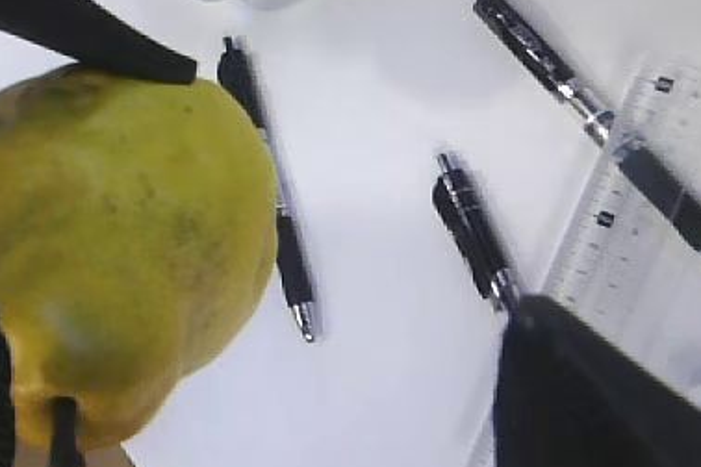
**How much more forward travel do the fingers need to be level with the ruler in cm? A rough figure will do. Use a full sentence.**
The along-axis distance from the fingertips to the ruler works out to 19 centimetres.

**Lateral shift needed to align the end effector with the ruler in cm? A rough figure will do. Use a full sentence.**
Measured left/right from the fingertips, the ruler sits 15 centimetres right.

